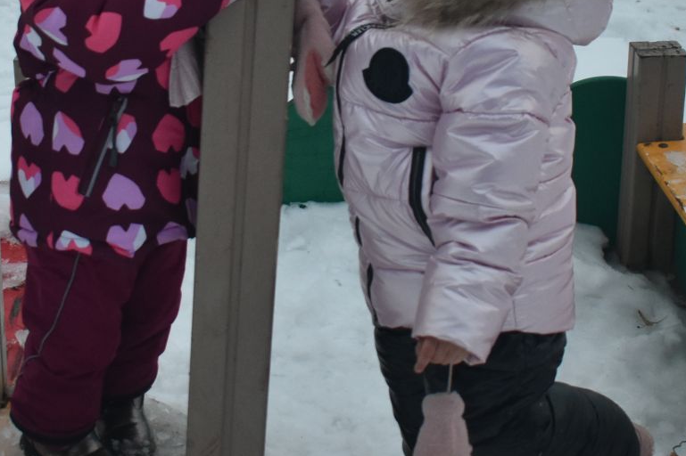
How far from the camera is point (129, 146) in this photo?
1.83 metres

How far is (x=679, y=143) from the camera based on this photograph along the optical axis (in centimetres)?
312

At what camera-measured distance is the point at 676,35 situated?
15.7ft

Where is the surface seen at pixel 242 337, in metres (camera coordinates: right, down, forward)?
(-0.15, 0.16, 1.75)

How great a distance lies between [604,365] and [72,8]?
165 centimetres

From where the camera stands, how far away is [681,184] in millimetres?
2893

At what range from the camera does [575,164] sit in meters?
3.25

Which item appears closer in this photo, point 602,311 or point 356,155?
point 356,155

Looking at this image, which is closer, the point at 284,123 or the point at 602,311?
the point at 284,123

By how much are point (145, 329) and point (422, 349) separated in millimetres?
692

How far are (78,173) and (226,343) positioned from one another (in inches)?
13.9

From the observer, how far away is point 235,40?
5.26 ft

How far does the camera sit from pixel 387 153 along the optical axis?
170 centimetres

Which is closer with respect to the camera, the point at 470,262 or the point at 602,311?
the point at 470,262

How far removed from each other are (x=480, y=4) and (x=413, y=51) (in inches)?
4.6

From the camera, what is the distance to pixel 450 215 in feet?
5.29

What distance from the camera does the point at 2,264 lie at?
271 cm

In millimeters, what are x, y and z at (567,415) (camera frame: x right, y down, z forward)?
(340, 281, 1875)

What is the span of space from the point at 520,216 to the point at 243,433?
0.53 m

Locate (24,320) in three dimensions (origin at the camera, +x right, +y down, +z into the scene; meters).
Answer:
(-0.53, 0.15, 2.03)

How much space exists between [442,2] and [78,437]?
38.1 inches
